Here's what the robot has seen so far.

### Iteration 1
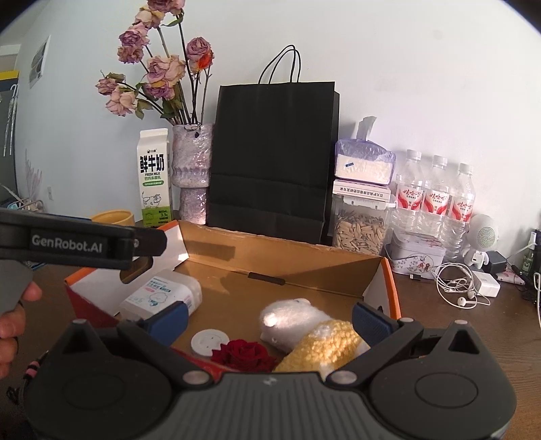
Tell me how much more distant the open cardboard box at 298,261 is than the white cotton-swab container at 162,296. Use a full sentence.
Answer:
From the viewpoint, the open cardboard box at 298,261 is farther than the white cotton-swab container at 162,296 by approximately 10.4 cm.
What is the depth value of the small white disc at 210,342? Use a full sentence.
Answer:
The distance between the camera and the small white disc at 210,342 comes out to 24.0 cm.
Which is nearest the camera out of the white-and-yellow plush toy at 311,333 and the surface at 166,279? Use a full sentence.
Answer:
For the white-and-yellow plush toy at 311,333 versus the surface at 166,279, closer to the camera is the white-and-yellow plush toy at 311,333.

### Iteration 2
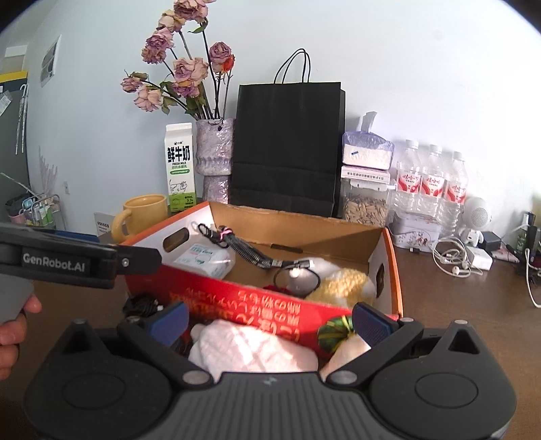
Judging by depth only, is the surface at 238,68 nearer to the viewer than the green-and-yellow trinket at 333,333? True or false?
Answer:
false
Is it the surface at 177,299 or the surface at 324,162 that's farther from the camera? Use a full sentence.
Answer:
Measured from the camera, the farther of the surface at 177,299 and the surface at 324,162 is the surface at 324,162.
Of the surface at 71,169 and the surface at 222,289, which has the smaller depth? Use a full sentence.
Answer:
The surface at 71,169 and the surface at 222,289 differ in depth, and the closer of them is the surface at 222,289.
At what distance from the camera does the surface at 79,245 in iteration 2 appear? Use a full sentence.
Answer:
The range from the camera to the surface at 79,245 in iteration 2 is 9.4 cm.
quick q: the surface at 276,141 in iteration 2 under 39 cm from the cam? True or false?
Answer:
false
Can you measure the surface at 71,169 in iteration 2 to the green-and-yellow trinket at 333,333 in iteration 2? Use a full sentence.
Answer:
The vector from the surface at 71,169 in iteration 2 to the green-and-yellow trinket at 333,333 in iteration 2 has a length of 162.6 cm.
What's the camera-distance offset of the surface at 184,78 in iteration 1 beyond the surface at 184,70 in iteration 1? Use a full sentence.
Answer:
The offset in depth of the surface at 184,78 in iteration 1 relative to the surface at 184,70 in iteration 1 is 7.7 cm.
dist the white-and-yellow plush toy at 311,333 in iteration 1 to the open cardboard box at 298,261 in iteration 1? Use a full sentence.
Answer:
The 3D distance between the white-and-yellow plush toy at 311,333 in iteration 1 and the open cardboard box at 298,261 in iteration 1 comes to 15.9 cm.
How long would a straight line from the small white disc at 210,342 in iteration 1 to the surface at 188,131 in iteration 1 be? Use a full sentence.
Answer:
Measured in 3D, the distance from the small white disc at 210,342 in iteration 1 to the surface at 188,131 in iteration 1 is 44.0 cm.
